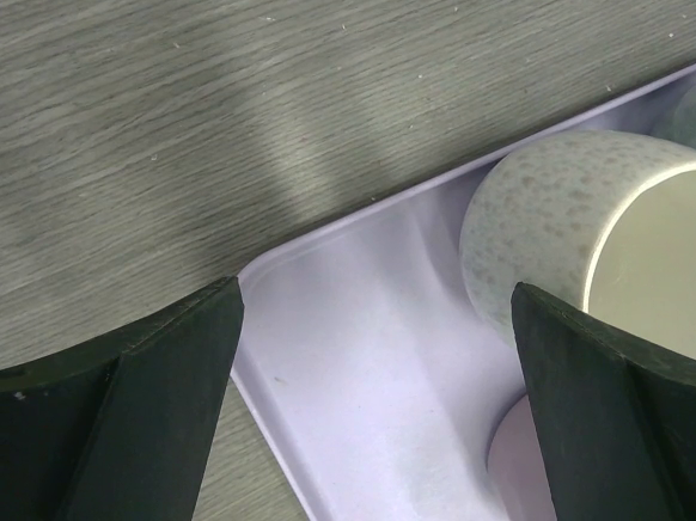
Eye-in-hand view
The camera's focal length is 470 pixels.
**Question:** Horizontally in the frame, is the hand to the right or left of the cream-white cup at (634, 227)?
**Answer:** left

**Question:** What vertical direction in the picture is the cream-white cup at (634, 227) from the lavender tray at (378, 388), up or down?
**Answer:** up

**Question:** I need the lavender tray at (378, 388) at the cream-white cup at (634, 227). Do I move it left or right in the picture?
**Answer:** right

